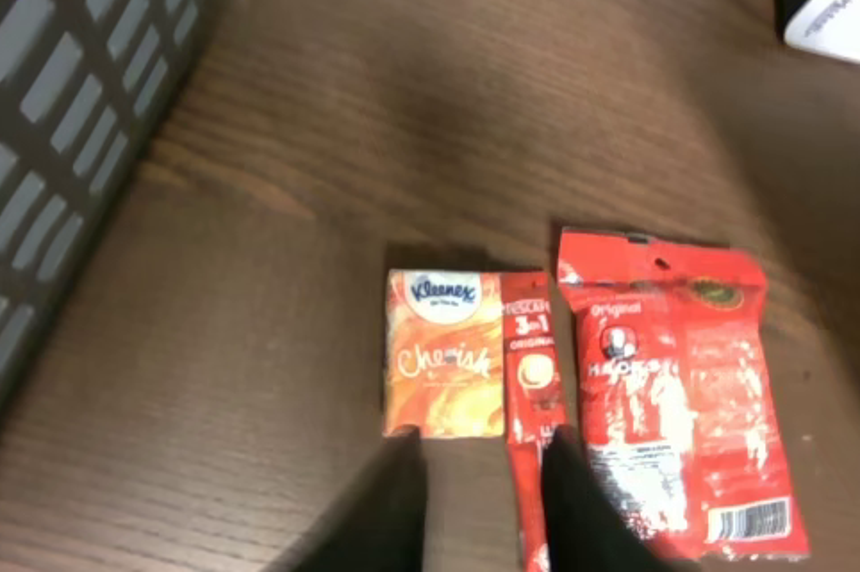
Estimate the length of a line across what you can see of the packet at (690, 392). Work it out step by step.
Physical size ≈ 9.2 cm
Edges: (580, 410), (768, 380)
Size in the image = sqrt((768 - 580)^2 + (410 - 380)^2) = 190 px
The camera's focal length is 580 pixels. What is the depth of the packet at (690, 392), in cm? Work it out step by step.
Distance = focal length * physical size / size in the image = 580 * 9.2 / 190 = 28.1 cm
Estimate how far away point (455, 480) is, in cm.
27.2
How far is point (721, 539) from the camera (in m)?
0.262
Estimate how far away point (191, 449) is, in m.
0.249
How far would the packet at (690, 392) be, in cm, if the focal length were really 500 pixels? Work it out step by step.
Distance = focal length * physical size / size in the image = 500 * 9.2 / 190 = 24.2 cm
